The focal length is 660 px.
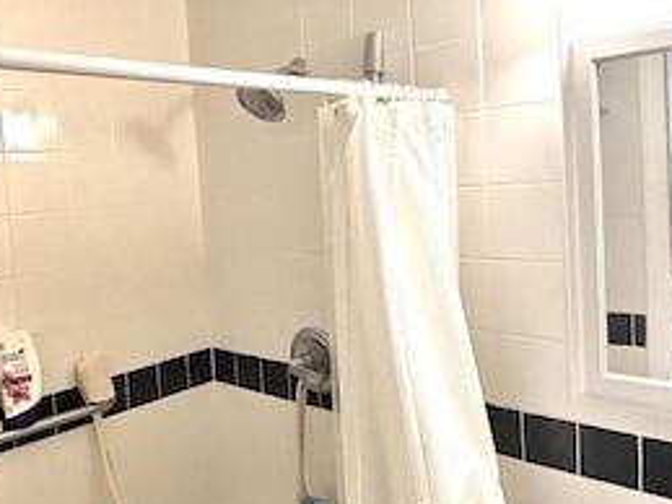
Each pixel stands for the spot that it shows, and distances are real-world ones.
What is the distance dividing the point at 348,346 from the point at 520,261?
375 millimetres

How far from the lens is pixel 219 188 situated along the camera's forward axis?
1.77 meters

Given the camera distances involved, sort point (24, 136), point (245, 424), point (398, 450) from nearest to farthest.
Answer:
point (398, 450) < point (24, 136) < point (245, 424)

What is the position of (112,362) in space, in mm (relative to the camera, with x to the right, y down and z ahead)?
(-573, 278, 1613)

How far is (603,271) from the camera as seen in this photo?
1.21m

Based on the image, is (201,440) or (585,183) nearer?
(585,183)

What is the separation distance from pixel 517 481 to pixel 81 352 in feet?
3.32

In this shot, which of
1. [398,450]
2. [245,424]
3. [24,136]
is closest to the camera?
[398,450]

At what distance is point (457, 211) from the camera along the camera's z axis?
1.36 metres

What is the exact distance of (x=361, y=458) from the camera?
1178 mm

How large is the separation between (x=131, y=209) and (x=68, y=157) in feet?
0.70

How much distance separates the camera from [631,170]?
3.87 feet

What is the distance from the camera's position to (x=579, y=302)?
1.22m

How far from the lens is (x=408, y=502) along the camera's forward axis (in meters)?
1.14

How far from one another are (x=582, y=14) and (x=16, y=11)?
46.6 inches

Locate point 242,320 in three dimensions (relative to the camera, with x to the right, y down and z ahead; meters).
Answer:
(-0.27, 0.19, 1.78)

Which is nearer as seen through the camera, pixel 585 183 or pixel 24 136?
pixel 585 183

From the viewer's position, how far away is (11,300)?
142 centimetres

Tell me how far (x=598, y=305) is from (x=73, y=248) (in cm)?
114

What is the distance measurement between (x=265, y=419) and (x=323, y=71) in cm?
91

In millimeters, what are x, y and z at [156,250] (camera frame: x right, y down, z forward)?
(-489, -5, 1716)

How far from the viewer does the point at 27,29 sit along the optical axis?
144 centimetres
